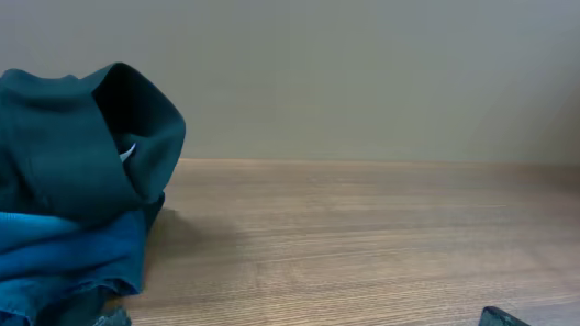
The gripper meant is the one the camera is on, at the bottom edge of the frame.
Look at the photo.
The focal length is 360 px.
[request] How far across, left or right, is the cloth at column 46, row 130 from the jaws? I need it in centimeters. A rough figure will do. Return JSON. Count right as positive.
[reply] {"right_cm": -19}
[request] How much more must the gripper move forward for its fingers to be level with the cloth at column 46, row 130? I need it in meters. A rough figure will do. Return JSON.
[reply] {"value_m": 0.18}
